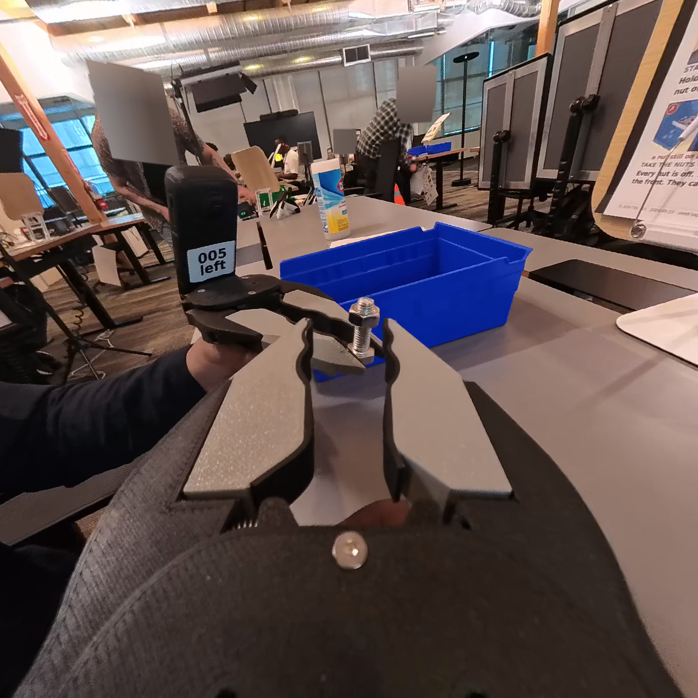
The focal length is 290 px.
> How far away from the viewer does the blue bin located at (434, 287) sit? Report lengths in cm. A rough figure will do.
32
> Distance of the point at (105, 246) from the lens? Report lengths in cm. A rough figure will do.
365
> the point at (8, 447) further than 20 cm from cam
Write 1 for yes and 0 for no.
1
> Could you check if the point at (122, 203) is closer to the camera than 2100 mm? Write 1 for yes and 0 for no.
0
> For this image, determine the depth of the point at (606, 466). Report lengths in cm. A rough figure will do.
22
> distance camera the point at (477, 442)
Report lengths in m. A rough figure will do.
0.07
